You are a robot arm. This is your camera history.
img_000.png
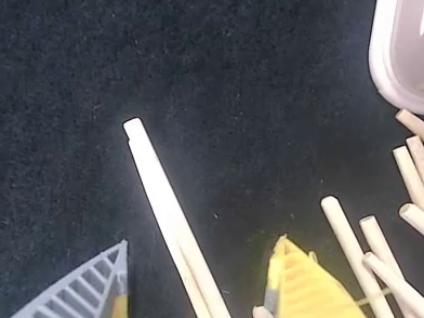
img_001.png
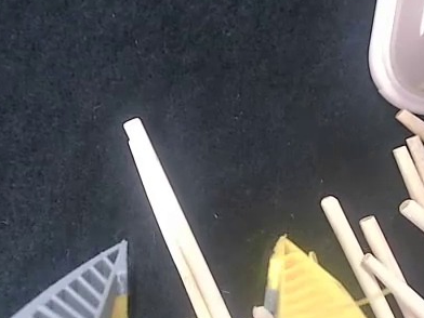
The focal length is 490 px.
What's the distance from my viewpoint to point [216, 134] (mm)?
roughly 170 mm
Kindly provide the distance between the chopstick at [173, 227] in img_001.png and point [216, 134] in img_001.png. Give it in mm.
roughly 35 mm
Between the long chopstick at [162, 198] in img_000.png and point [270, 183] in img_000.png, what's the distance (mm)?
roughly 38 mm
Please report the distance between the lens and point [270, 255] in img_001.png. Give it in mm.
roughly 169 mm
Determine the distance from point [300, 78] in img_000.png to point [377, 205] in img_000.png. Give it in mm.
roughly 51 mm
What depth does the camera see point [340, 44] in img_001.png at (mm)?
roughly 176 mm
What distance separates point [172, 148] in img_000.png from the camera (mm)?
roughly 168 mm
